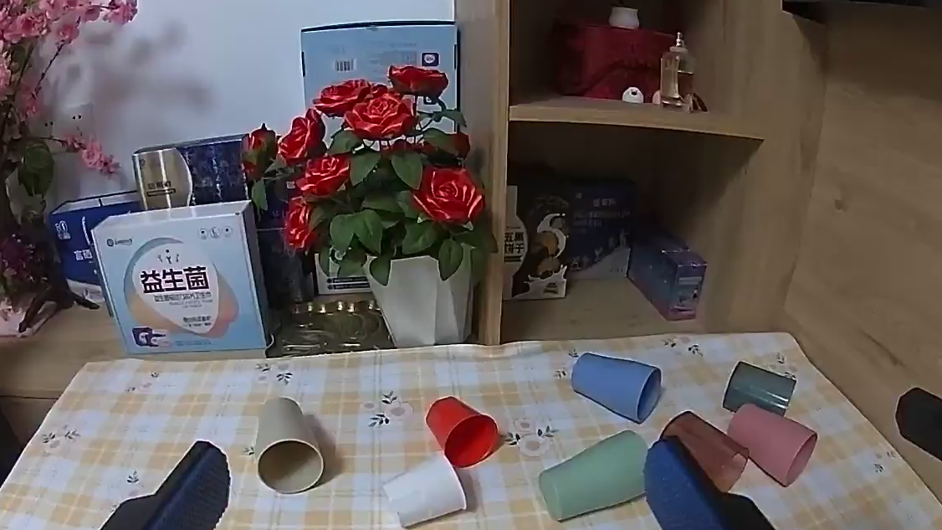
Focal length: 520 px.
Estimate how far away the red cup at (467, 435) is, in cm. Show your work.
True size ≈ 8.4 cm
Edge pixels: (445, 397), (482, 460)
Size in pixels = √((482 - 445)² + (460 - 397)²) = 73 px
Depth = focal length × true size / size in pixels = 520 × 8.4 / 73 = 59.8 cm
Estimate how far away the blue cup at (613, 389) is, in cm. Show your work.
True size ≈ 6.5 cm
Edge pixels: (606, 407), (626, 359)
Size in pixels = √((626 - 606)² + (407 - 359)²) = 52 px
Depth = focal length × true size / size in pixels = 520 × 6.5 / 52 = 65.0 cm
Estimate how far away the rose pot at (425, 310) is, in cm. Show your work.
True size ≈ 13.2 cm
Edge pixels: (379, 304), (470, 298)
Size in pixels = √((470 - 379)² + (304 - 298)²) = 91 px
Depth = focal length × true size / size in pixels = 520 × 13.2 / 91 = 75.4 cm
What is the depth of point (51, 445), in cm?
53.8
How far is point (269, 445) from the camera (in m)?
0.486
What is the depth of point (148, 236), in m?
0.715
